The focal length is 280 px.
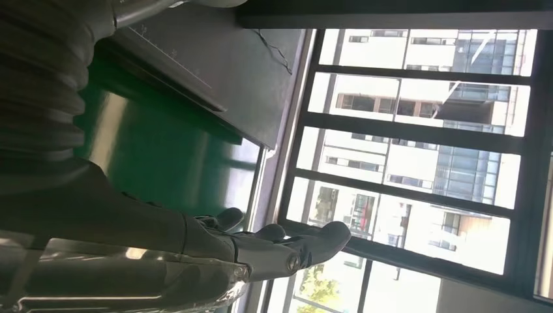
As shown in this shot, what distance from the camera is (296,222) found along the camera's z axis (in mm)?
2973

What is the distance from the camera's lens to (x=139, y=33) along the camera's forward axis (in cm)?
27.8

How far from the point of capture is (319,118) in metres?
3.030

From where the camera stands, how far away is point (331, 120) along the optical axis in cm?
299.3
